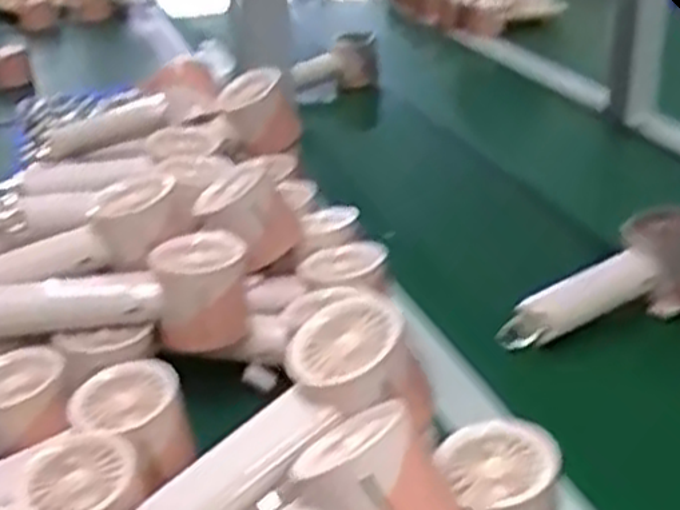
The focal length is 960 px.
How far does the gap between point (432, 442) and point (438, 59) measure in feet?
4.462

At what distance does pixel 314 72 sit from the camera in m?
1.363

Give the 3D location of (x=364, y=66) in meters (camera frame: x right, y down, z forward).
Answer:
(0.035, -0.273, 1.392)

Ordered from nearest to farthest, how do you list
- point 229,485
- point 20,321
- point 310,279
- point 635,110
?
point 229,485, point 20,321, point 310,279, point 635,110

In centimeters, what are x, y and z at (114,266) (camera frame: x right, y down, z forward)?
(-15.8, 0.8, 67.3)

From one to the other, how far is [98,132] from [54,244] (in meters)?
0.278

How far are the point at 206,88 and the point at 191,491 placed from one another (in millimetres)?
603

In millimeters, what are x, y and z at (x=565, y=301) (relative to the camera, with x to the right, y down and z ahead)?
(171, 35, 734)

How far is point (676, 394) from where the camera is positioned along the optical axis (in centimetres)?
75.9

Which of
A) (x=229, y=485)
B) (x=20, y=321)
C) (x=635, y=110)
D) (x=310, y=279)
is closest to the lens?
(x=229, y=485)

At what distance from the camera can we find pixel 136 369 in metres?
0.598

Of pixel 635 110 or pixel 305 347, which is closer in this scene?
pixel 305 347

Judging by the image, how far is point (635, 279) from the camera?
75.8cm

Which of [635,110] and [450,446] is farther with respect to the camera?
[635,110]

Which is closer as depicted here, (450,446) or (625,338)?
(450,446)

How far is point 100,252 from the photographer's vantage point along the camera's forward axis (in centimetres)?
68.5

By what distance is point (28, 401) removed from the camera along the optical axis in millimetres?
578

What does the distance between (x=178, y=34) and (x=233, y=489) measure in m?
1.639

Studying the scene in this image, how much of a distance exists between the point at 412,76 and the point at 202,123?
0.933 metres

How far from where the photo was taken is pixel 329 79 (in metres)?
1.382

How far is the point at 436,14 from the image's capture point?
5.485 feet

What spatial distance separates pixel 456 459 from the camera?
52.4 centimetres

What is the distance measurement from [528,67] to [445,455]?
46.97 inches
